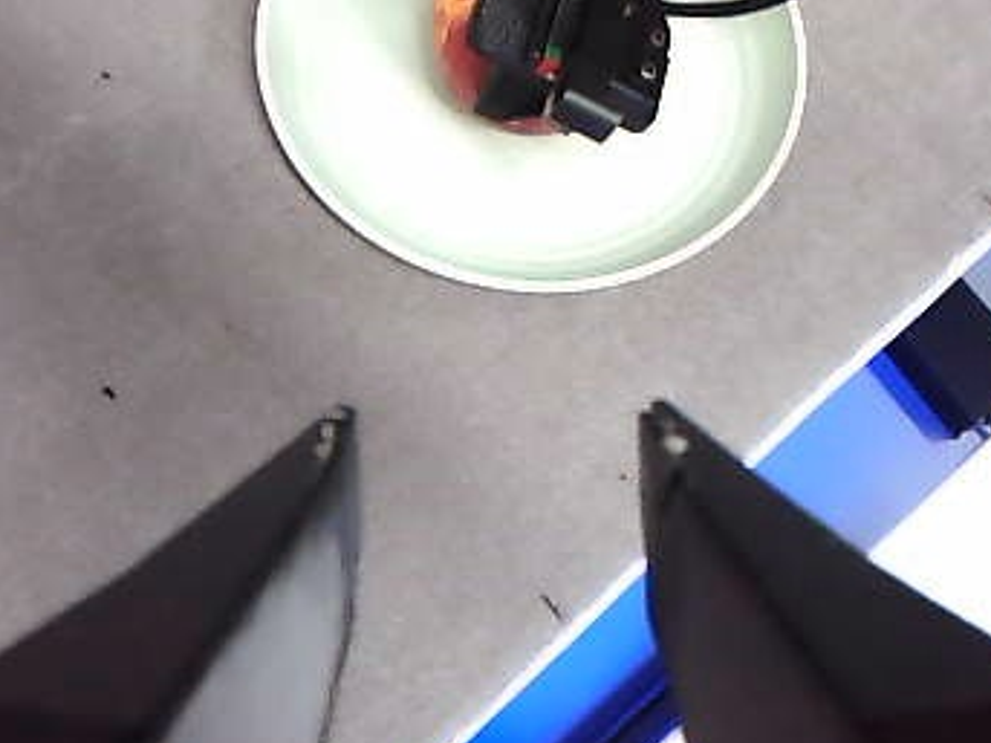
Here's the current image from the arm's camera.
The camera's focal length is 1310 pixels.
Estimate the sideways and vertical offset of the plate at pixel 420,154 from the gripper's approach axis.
3.0 cm to the left, 8.4 cm down.
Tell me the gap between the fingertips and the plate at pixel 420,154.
35.3 cm.
